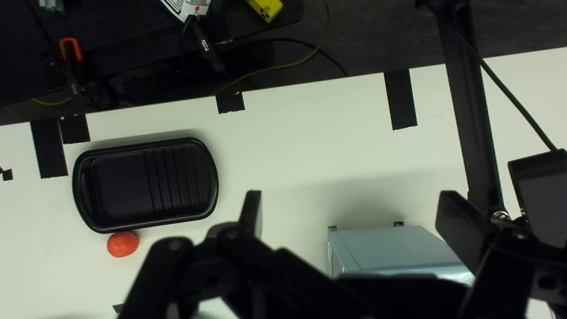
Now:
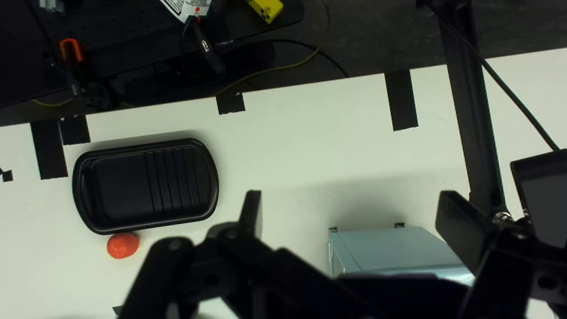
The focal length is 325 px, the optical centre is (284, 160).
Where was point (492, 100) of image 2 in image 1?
[490, 99]
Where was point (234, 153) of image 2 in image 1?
[234, 152]
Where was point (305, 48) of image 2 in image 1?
[305, 47]
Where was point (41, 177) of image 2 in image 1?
[41, 176]
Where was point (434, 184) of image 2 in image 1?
[433, 183]
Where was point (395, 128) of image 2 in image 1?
[394, 127]
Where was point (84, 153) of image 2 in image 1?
[84, 152]
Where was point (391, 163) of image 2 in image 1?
[390, 162]
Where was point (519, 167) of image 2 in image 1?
[517, 166]
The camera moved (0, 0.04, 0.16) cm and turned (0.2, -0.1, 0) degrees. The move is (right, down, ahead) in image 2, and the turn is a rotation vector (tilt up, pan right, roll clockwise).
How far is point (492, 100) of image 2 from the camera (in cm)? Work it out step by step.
Same point in image 1: (490, 99)
Lens distortion: small
Corrected for the turn = (490, 99) rotated by (-0.2, 0.1, 0) degrees = (491, 100)
Disparity in x = 491 - 492 = -1 px, too small to triangulate
Depth ≈ 63.9 cm
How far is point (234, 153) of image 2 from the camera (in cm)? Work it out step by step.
Same point in image 1: (234, 152)
Lens distortion: small
Corrected for the turn = (234, 152) rotated by (-0.2, 0.1, 0) degrees = (235, 153)
Disparity in x = 235 - 234 = 1 px, too small to triangulate
Depth ≈ 62.1 cm
